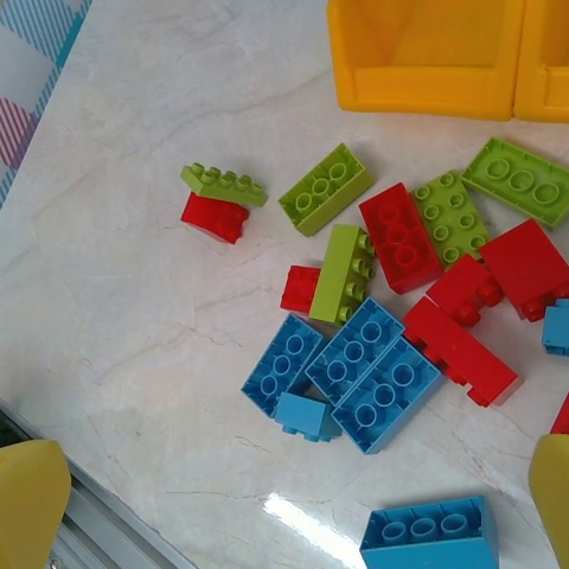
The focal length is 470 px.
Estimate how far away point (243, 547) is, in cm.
30.9
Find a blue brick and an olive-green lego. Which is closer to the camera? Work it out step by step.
Blue brick: pixel (452, 534), depth ≈ 22.4 cm
Olive-green lego: pixel (338, 178), depth ≈ 32.4 cm
Compare the depths: 22.4 < 32.4
Closer to the camera: blue brick
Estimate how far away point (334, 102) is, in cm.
37.5
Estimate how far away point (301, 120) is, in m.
0.388
